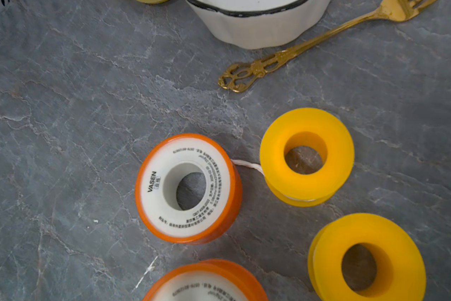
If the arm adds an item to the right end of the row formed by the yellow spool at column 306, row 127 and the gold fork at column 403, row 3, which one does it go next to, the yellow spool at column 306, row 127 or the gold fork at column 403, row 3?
the gold fork

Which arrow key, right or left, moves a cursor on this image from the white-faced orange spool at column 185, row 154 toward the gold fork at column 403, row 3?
right

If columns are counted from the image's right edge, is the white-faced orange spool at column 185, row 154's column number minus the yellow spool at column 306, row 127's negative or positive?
positive

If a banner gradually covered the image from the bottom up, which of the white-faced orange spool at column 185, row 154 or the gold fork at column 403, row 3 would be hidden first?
the white-faced orange spool

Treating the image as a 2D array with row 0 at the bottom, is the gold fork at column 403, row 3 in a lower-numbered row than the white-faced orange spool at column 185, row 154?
no

